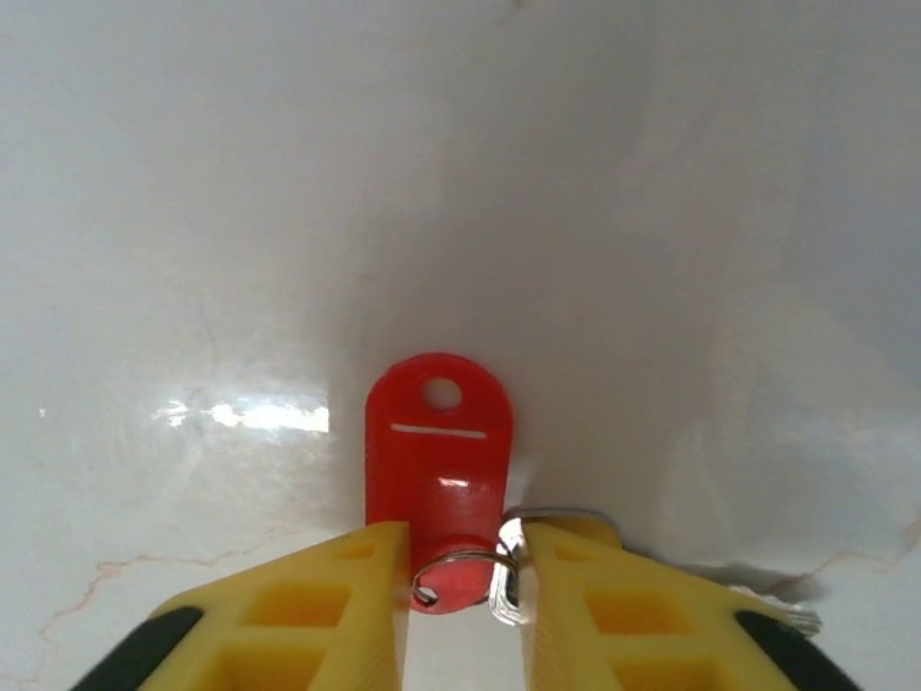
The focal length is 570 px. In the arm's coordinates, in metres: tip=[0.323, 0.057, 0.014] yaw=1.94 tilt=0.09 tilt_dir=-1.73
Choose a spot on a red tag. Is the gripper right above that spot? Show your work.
Red tag: pixel (436, 454)
Where the gripper would land: (465, 547)
Error right in the image ≈ -0.004 m
Error up in the image ≈ 0.019 m
Image right, in the arm's axes = (cos(yaw), sin(yaw)) = (cos(1.94), sin(1.94)) = (-0.361, 0.933)
Image up, in the arm's axes = (-sin(yaw), cos(yaw)) = (-0.933, -0.361)
Move = error right · image right + error up · image up = -0.004 · (-0.361, 0.933) + 0.019 · (-0.933, -0.361) = (-0.016, -0.011) m
New position = tip + move = (0.323, 0.057) + (-0.016, -0.011) = (0.307, 0.046) m
Distance to move = √((-0.016)² + (-0.011)²) = 0.019 m
Lined up (within 0.02 m)? 0.019 < 0.02, so yes
